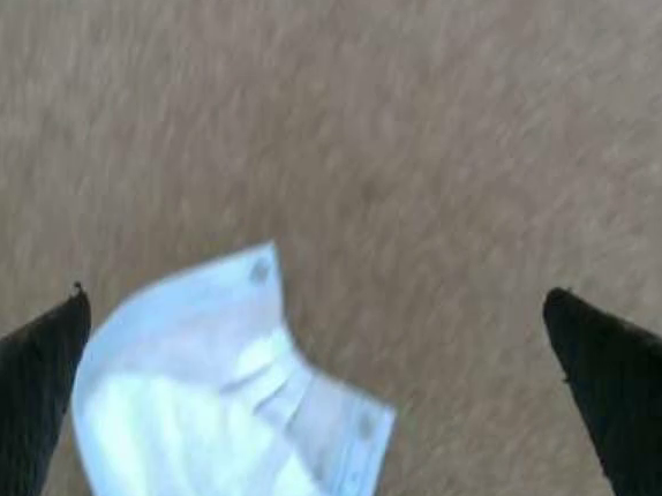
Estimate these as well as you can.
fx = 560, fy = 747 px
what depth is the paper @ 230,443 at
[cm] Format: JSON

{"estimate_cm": 19.5}

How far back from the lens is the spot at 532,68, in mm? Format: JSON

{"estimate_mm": 252}

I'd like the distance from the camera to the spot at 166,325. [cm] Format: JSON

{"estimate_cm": 20.2}

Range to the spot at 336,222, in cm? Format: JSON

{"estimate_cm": 22.6}

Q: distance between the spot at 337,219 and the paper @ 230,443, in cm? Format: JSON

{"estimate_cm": 7.9}

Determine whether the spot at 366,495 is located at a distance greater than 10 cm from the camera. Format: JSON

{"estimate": true}

